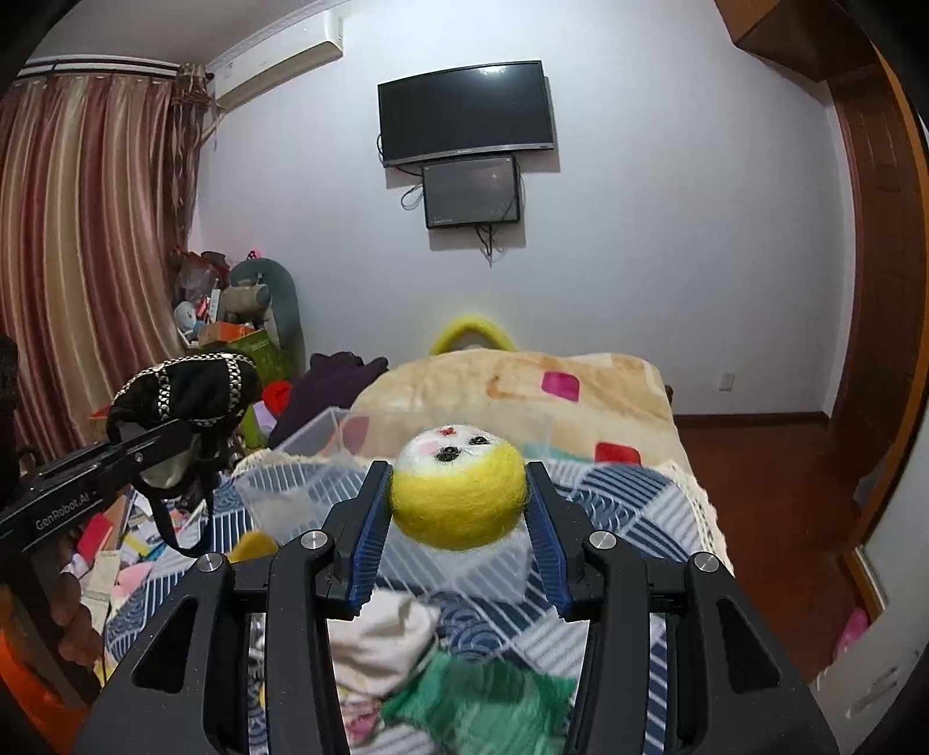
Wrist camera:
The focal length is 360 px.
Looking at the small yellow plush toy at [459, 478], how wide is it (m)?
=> Close to 0.04 m.
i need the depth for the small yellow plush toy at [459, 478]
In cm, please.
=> 10 cm, roughly.
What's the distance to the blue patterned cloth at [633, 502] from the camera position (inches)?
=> Looks like 10 in.
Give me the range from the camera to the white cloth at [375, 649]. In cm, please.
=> Approximately 15 cm.
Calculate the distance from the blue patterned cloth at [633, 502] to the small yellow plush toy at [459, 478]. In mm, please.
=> Estimated: 231 mm.
